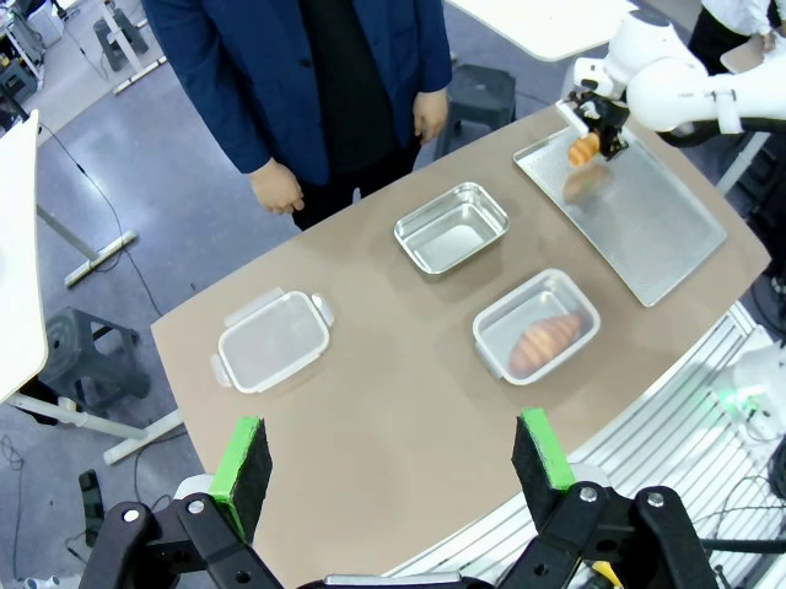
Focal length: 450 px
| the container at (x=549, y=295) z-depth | 74 centimetres |
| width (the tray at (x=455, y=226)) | 12 centimetres |
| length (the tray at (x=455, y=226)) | 18 centimetres |
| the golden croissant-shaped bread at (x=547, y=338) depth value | 67 centimetres |
